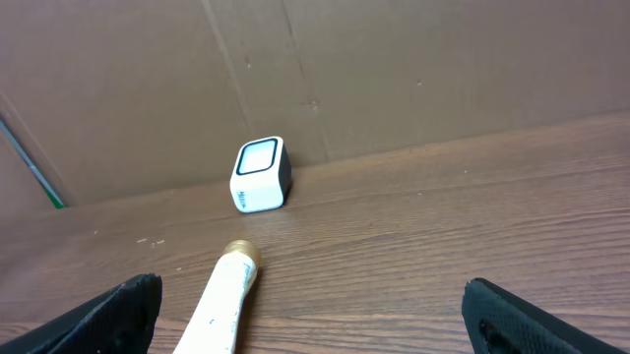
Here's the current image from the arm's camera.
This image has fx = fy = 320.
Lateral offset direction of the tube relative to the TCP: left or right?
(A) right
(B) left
(B) left
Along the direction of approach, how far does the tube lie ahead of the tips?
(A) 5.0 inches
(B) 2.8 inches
(A) 5.0 inches
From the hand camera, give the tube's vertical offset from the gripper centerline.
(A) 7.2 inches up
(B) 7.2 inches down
(B) 7.2 inches down
